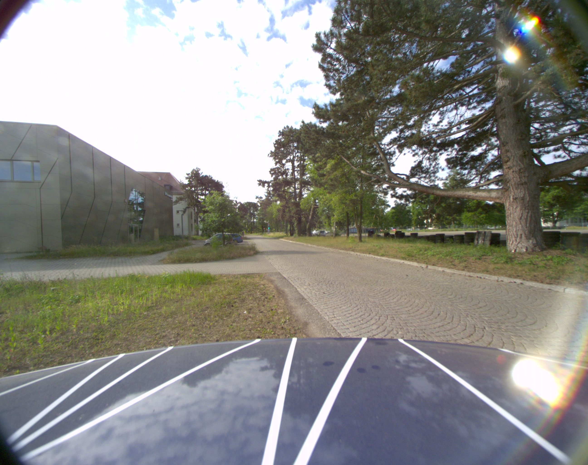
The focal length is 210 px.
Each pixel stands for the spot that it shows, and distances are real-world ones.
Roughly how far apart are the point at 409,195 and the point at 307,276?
40.8 feet

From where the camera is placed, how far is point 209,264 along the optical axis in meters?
10.9

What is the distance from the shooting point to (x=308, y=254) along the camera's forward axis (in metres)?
14.0

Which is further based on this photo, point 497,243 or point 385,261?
point 497,243

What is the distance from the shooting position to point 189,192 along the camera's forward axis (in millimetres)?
51935

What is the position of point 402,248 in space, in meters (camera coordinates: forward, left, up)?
(13.31, -6.91, -0.90)

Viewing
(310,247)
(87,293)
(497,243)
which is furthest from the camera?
(310,247)

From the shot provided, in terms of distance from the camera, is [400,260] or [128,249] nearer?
[400,260]

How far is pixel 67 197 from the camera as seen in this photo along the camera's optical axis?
55.7ft

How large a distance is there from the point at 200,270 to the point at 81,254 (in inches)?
429

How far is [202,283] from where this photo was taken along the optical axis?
21.3 feet

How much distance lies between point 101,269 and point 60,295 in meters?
5.42

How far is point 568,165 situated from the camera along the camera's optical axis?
7.07m

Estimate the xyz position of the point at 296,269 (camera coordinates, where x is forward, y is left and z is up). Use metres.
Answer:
(8.87, -0.07, -1.49)

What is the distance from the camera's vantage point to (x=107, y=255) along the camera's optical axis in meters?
13.6

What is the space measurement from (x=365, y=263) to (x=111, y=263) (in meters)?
13.8

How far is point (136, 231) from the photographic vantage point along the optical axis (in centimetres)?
2784

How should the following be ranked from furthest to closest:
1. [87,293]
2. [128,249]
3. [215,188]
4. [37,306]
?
[215,188] > [128,249] > [87,293] > [37,306]

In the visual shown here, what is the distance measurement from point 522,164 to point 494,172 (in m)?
5.65

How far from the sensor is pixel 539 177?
7255 millimetres

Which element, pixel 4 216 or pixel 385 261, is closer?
pixel 385 261

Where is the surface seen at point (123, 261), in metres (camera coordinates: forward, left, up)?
(12.22, 10.18, -1.57)

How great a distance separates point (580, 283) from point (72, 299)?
40.3 feet
